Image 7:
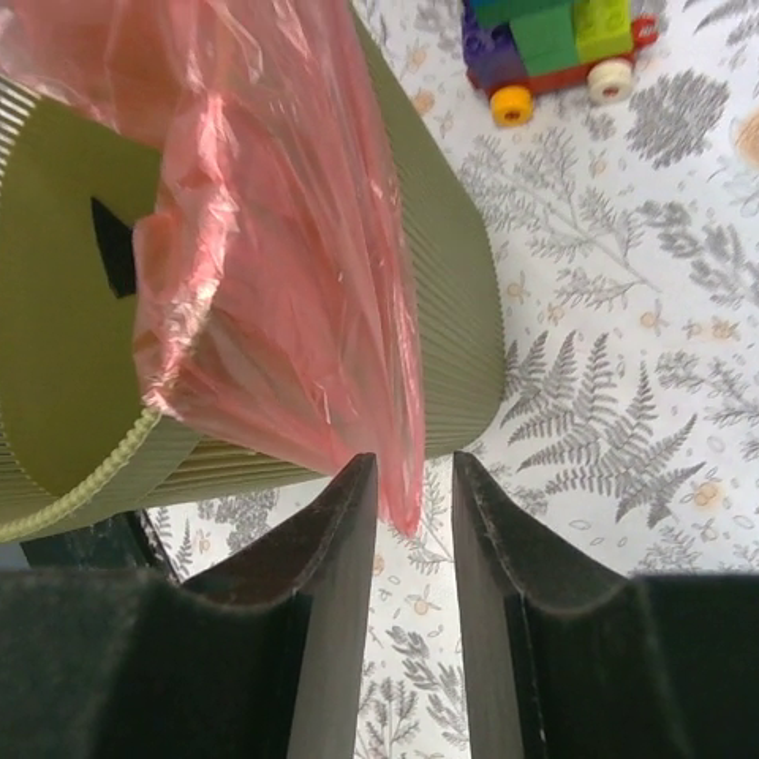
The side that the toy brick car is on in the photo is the right.
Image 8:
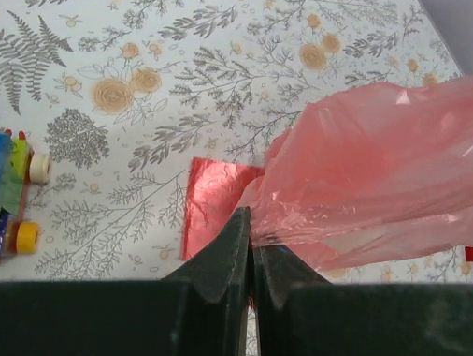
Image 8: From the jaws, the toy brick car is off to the left as seen in the photo.
